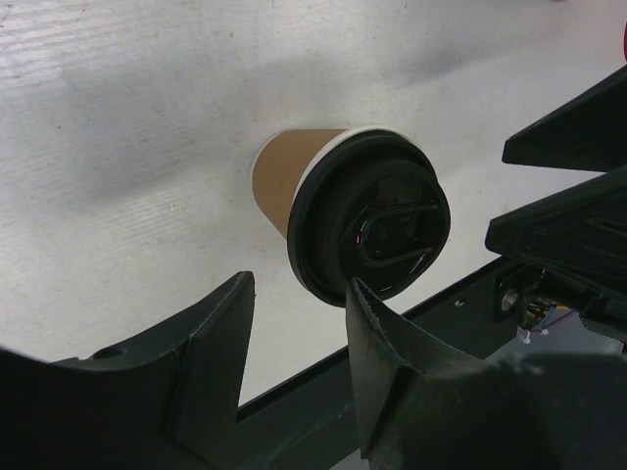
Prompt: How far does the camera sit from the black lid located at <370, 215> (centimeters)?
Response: 17 centimeters

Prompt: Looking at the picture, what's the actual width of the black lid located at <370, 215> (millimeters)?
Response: 88 millimeters

